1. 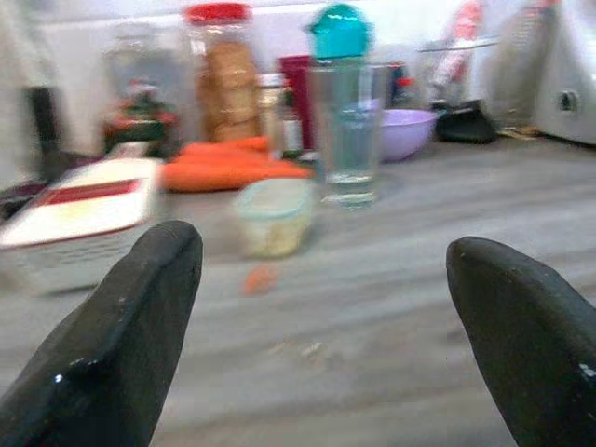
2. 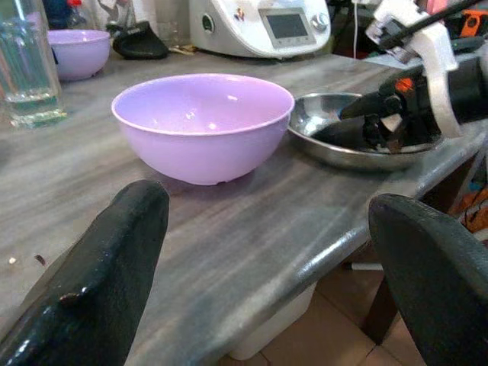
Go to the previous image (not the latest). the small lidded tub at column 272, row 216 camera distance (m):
0.304
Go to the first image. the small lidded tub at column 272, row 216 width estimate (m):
0.068
